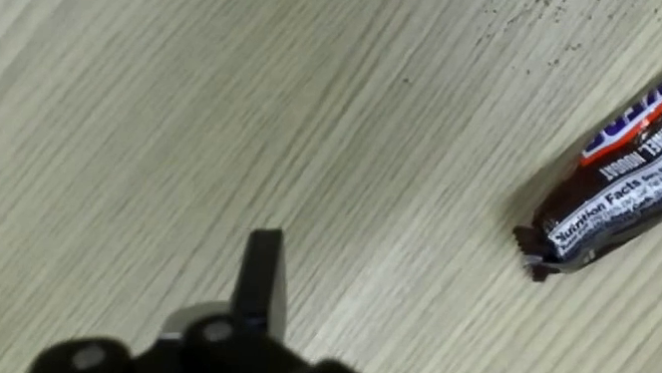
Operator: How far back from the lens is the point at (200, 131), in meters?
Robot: 0.250m.
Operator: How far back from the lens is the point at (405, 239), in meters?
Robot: 0.257m.
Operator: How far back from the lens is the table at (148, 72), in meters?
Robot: 0.246m.
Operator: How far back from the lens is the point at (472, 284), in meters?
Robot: 0.260m.
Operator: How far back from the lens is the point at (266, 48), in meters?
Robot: 0.247m.
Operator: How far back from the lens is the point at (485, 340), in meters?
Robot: 0.263m.
